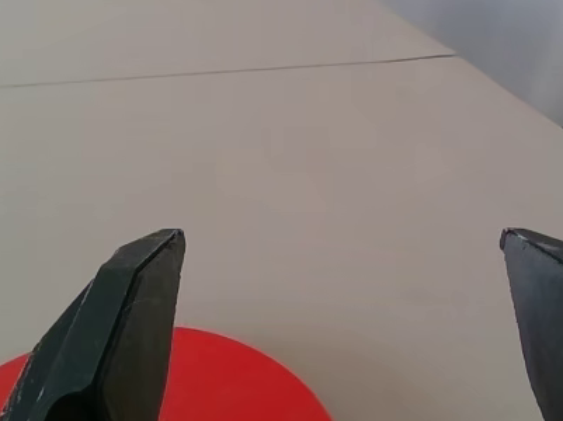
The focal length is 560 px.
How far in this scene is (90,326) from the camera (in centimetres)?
8.5

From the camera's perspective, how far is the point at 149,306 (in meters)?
0.099

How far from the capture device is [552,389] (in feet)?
0.317

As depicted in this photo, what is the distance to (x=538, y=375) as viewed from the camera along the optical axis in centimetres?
10.2

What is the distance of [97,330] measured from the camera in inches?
3.31

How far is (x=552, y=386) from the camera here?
3.80 inches

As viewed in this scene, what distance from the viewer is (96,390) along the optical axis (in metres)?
0.076

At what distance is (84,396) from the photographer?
75 mm

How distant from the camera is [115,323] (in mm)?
86
